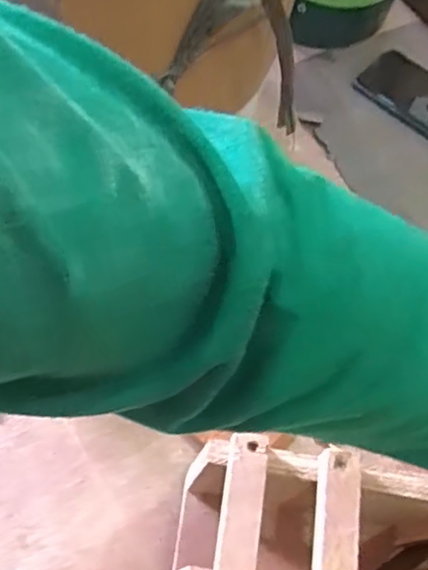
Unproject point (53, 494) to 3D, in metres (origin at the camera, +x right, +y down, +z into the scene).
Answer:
(-0.139, 0.182, 0.489)

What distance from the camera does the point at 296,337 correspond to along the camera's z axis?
0.210 meters

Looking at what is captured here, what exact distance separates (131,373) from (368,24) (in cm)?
69.1

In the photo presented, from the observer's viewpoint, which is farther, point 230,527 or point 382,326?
point 230,527

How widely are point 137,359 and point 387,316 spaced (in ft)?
0.279

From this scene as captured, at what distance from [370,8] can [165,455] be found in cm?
55.1

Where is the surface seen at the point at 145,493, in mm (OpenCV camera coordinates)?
(-59, 183, 503)

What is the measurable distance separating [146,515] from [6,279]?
1.371 ft

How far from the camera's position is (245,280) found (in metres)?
0.186

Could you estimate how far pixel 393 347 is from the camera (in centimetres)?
21.7

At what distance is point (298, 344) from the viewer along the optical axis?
21.2 cm

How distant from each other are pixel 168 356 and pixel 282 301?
0.134ft

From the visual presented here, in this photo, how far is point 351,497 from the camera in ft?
1.184

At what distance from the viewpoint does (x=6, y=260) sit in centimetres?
12.7

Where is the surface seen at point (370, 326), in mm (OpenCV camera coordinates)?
(50, 15, 209)

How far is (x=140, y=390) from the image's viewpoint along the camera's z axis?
0.197 meters

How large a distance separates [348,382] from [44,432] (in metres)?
0.362

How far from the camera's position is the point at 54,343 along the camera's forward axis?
14.8 cm

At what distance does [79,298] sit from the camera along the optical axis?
0.141 m
